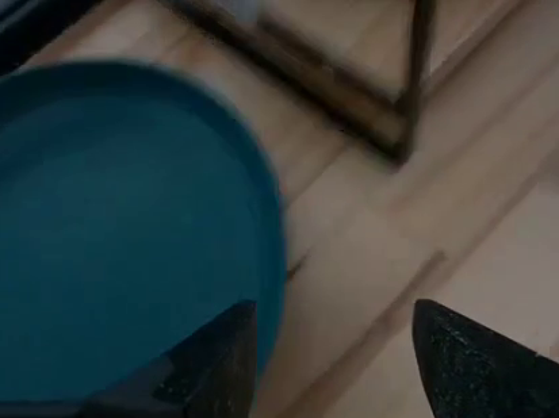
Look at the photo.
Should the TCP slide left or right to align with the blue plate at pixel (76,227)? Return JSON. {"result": "left"}
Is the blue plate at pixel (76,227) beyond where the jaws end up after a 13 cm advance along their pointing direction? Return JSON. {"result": false}
